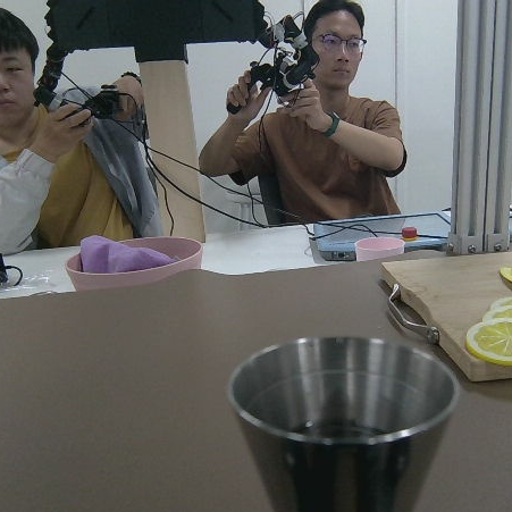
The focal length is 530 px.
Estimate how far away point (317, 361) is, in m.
0.204
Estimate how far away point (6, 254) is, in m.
1.213
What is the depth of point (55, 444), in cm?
32.4
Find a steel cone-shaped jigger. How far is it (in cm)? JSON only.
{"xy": [345, 417], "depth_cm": 19.8}
